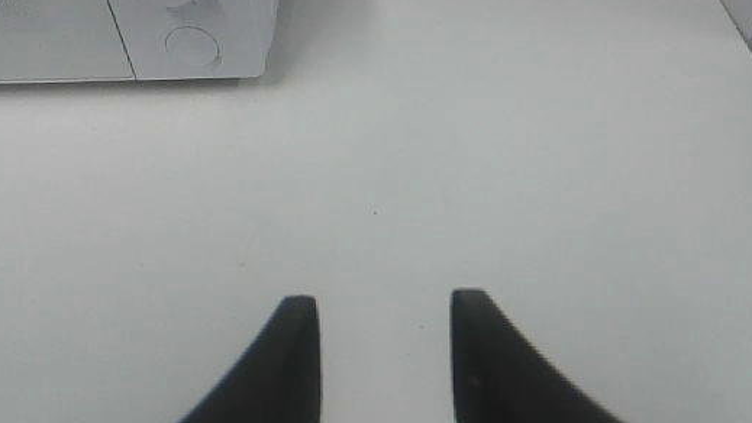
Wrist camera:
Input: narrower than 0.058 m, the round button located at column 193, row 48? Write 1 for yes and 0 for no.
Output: 1
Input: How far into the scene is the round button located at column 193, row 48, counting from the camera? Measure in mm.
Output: 498 mm.
